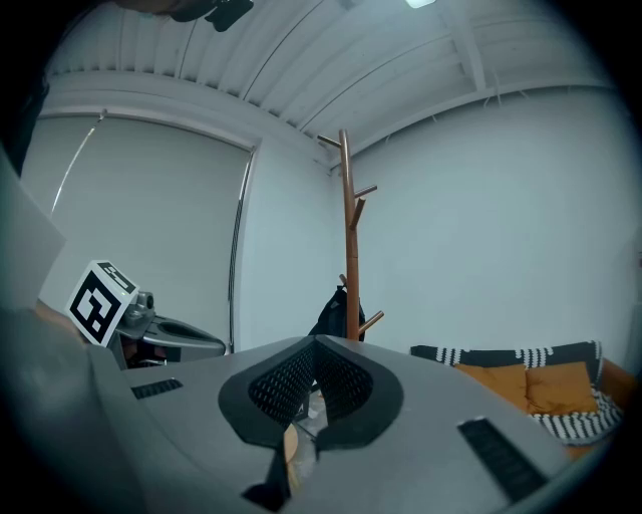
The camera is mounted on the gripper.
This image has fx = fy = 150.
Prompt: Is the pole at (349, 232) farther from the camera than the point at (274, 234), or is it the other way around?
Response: the point at (274, 234)

